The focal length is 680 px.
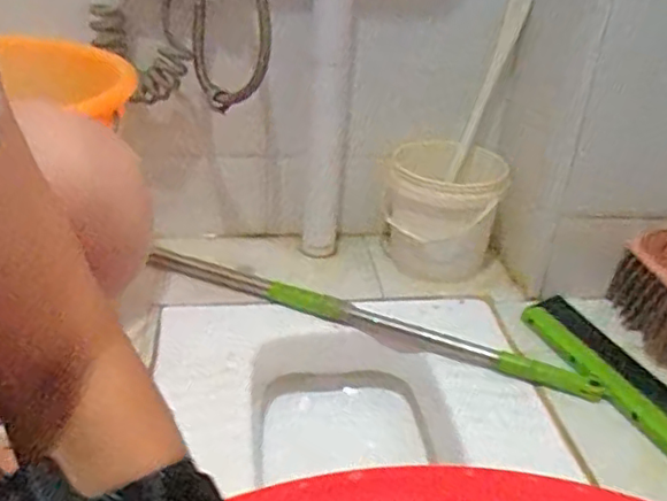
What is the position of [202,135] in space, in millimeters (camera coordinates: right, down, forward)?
(-179, -158, 936)

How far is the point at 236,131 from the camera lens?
947 mm

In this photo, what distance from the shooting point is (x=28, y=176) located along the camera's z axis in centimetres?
25.5

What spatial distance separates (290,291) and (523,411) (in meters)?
0.314

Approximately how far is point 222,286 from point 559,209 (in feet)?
1.536

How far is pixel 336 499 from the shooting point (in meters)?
0.415

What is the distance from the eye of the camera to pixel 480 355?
789 millimetres

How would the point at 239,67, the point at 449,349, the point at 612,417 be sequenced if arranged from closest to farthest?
the point at 612,417 < the point at 449,349 < the point at 239,67

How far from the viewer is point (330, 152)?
977 millimetres

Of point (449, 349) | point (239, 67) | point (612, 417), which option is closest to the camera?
point (612, 417)

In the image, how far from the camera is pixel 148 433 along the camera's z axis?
306mm

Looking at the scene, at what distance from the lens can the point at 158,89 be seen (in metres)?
0.824

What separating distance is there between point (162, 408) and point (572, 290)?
76.6 centimetres

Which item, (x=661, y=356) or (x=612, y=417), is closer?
(x=612, y=417)

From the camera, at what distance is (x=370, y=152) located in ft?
3.189

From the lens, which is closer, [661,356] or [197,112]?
[661,356]

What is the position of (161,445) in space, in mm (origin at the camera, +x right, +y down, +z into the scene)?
(-77, 87, 306)

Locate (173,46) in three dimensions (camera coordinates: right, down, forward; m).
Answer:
(-0.191, -0.243, 0.816)

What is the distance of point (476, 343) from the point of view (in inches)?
31.59

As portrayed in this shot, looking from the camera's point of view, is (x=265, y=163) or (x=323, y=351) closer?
(x=323, y=351)

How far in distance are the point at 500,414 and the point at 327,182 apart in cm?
41.9

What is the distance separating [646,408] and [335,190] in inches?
19.78

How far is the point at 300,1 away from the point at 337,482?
0.620 metres
